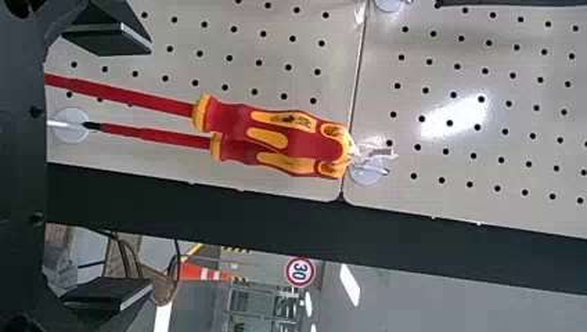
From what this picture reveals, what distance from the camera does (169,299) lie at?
1979mm

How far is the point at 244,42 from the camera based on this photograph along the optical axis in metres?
0.296

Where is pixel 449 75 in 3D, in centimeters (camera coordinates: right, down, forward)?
(15.3, -9.1, 30.4)

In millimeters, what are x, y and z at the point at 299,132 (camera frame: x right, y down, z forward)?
(1, -20, 186)

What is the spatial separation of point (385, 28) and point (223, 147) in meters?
0.208

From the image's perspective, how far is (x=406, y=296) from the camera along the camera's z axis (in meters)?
2.976

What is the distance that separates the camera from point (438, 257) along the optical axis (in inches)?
12.40

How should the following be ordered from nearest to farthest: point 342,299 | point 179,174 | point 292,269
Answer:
1. point 179,174
2. point 342,299
3. point 292,269

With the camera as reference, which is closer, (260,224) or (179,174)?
(179,174)

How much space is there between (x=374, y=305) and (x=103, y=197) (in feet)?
11.880

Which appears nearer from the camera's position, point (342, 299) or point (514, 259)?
point (514, 259)

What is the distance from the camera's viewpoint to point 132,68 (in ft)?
0.951

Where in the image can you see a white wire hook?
(370,162)

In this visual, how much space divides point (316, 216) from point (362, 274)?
383.0 cm

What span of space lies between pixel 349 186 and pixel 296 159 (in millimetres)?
105

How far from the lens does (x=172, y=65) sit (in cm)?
29.2

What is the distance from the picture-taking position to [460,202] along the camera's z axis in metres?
0.303

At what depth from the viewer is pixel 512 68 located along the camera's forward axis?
0.305 meters
